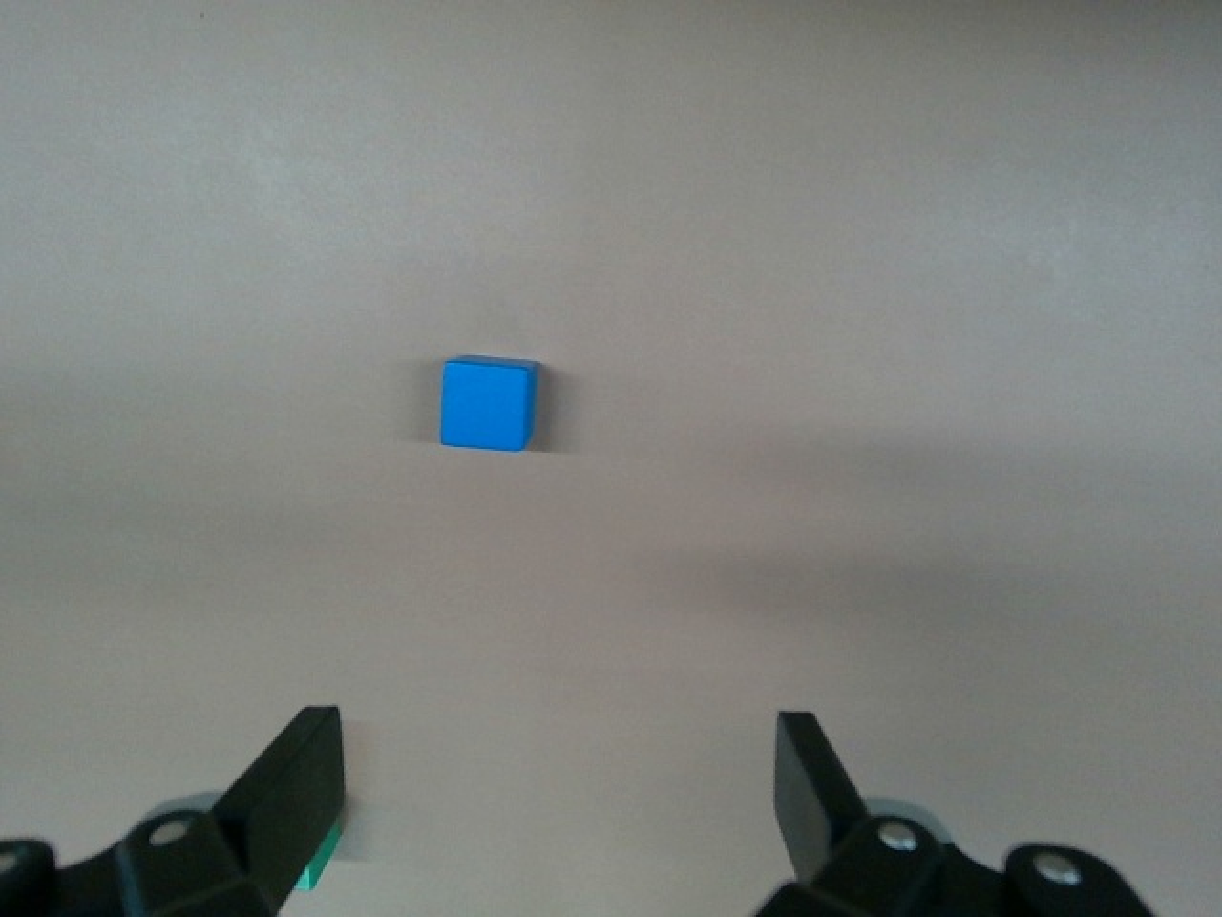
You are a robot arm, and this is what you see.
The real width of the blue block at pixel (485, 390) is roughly five centimetres.
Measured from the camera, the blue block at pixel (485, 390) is forty-two centimetres away.
